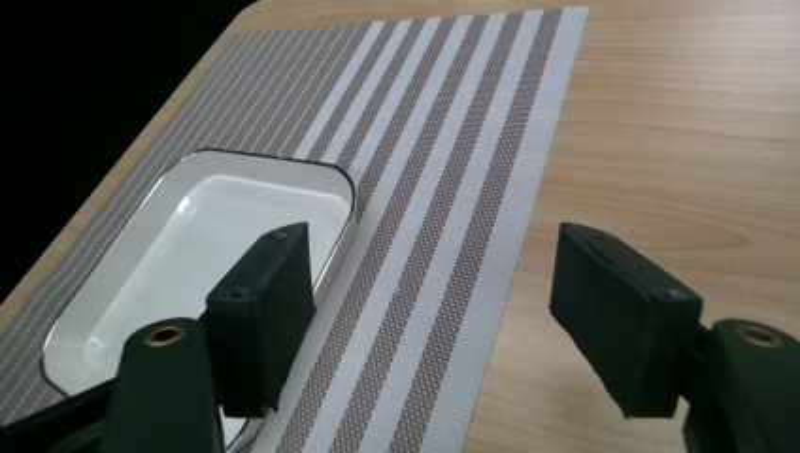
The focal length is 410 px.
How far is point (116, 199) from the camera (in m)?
0.299
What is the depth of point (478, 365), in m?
0.157
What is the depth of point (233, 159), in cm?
25.9
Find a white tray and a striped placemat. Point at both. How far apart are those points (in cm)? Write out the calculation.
White tray: pixel (229, 193), depth ≈ 25.8 cm
Striped placemat: pixel (416, 100), depth ≈ 24.6 cm
Offset in the image plane ≈ 12.9 cm
Depth offset = 25.8 − 24.6 = 1.2 cm
Distance = √(offset in the image plane² + depth offset²) = √(12.9² + 1.2²) = 13.0 cm
